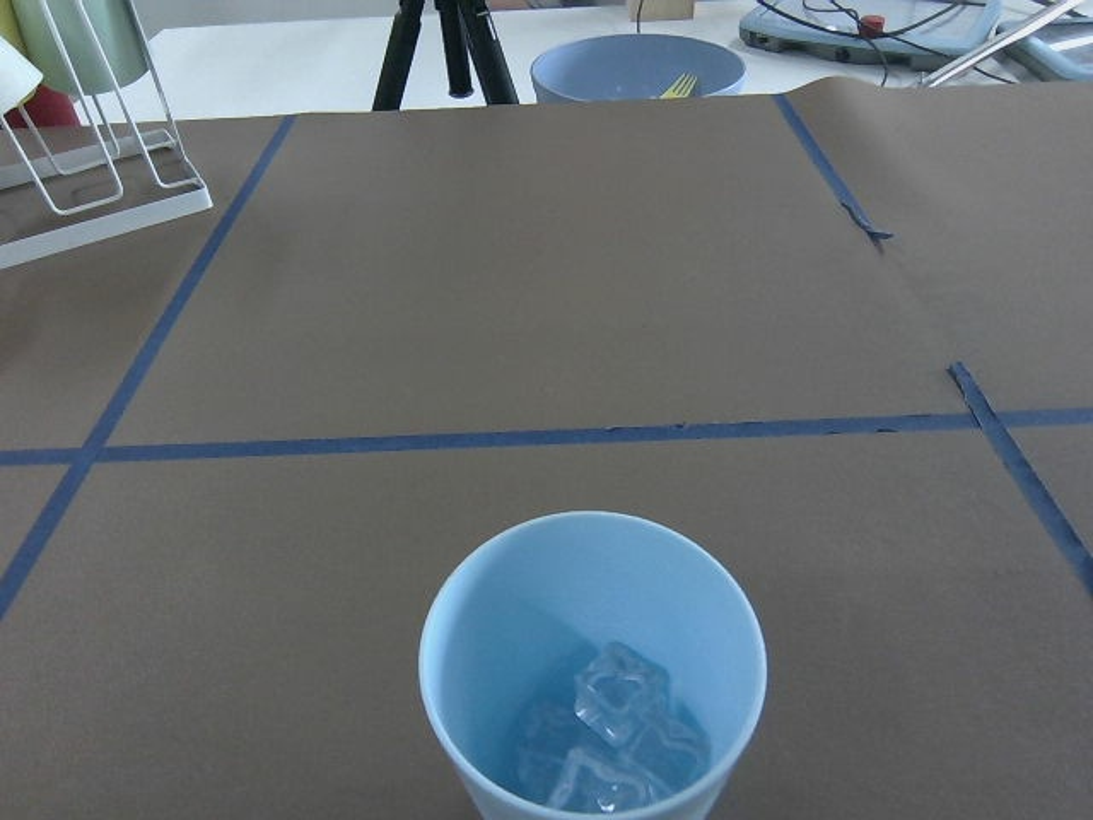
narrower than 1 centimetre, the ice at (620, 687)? Nope
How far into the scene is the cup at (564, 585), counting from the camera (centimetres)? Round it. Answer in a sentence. The cup at (564, 585) lies at roughly 22 centimetres from the camera.
